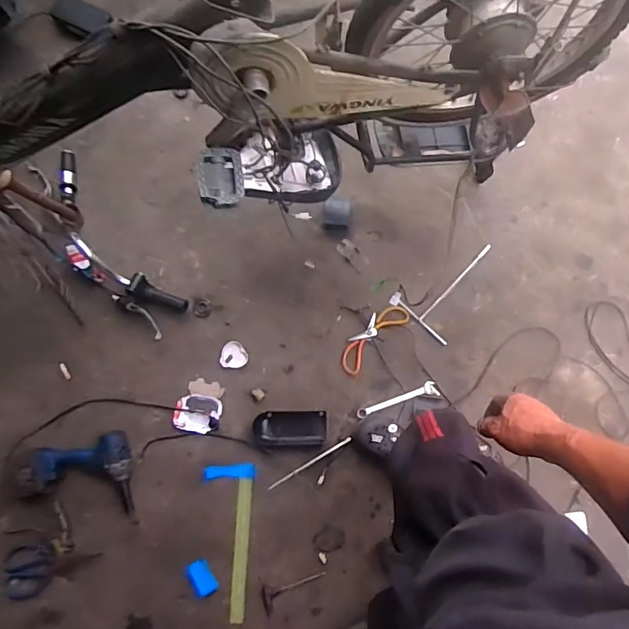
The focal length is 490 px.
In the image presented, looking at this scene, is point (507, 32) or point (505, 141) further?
point (505, 141)

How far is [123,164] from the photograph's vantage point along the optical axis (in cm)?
161.4

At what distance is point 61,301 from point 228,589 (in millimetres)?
881

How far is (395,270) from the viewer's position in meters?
1.397

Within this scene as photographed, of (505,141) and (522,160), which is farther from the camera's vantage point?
(522,160)

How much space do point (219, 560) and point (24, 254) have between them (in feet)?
2.946

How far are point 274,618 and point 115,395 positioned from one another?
74.2 centimetres

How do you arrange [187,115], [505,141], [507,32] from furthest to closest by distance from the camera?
[187,115]
[505,141]
[507,32]

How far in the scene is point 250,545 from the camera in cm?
126.0

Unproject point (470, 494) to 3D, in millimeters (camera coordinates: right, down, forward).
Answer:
(187, 215, 556)

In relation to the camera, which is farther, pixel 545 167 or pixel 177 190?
pixel 177 190

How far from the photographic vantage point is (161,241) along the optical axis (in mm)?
1550

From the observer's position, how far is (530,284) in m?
1.328

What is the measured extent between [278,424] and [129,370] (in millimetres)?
454

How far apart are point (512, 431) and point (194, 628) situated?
44.41 inches

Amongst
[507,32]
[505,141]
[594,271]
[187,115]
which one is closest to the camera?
[507,32]

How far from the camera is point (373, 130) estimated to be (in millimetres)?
1102

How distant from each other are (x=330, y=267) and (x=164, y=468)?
71.4 cm

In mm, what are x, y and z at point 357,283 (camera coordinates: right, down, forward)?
(129, -88, 1400)

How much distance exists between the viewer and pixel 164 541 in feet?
4.302

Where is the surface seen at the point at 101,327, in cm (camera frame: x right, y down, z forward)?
(-60.4, 4.2, 148.9)

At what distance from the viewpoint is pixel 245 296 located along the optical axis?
144.4 centimetres

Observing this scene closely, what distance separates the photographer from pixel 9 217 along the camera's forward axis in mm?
1230
